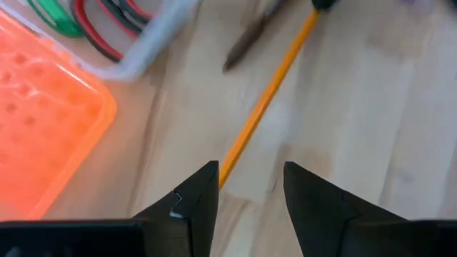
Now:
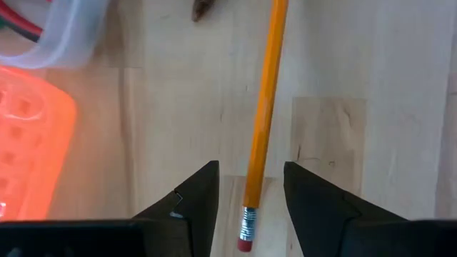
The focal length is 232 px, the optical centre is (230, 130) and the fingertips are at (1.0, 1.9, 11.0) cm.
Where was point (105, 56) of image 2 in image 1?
[149, 76]
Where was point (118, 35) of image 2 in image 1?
[164, 63]
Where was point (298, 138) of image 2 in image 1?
[276, 173]
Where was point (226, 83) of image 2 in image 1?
[233, 121]
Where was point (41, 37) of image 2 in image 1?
[121, 60]
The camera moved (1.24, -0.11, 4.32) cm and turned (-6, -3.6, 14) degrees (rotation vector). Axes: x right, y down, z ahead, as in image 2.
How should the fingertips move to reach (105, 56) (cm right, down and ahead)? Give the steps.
In image 1: (149, 76)
Lens distortion: small
Without the rotation = (149, 76) rotated by (6, 3.6, -14) degrees = (150, 71)
Shift in x = 150 - 105 = 45 px
Pixels from centre = 150 - 230 = -80 px
Depth = (focal length * move right - pixels from centre * move ahead) / shift = (232 * 1.24 - (-80) * 4.32) / 45 = (287.68 - (-345.6)) / 45 = 633.28 / 45 = 14.1 cm
Right of the camera = (x - centre x) * depth / focal length = (105 - 230) * 14.1 / 232 = -7.6 cm
Down from the camera = (y - centre y) * depth / focal length = (56 - 130) * 14.1 / 232 = -4.5 cm
From the fingertips = (right, down, depth) - fingertips = (-7.6, -4.5, 14.1) - (1.0, 1.9, 11.0) = (-8.6, -6.4, 3.1) cm
Between the fingers? no
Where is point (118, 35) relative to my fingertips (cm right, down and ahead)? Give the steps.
In image 1: (164, 63)
Lens distortion: small
Without the rotation = (164, 63) rotated by (6, 3.6, -14) degrees = (160, 54)
Shift in x = 160 - 118 = 42 px
Pixels from centre = 160 - 230 = -70 px
Depth = (focal length * move right - pixels from centre * move ahead) / shift = (232 * 1.24 - (-70) * 4.32) / 42 = (287.68 - (-302.4)) / 42 = 590.08 / 42 = 14.0 cm
Right of the camera = (x - centre x) * depth / focal length = (118 - 230) * 14.0 / 232 = -6.8 cm
Down from the camera = (y - centre y) * depth / focal length = (35 - 130) * 14.0 / 232 = -5.7 cm
From the fingertips = (right, down, depth) - fingertips = (-6.8, -5.7, 14.0) - (1.0, 1.9, 11.0) = (-7.8, -7.6, 3.0) cm
Between the fingers? no
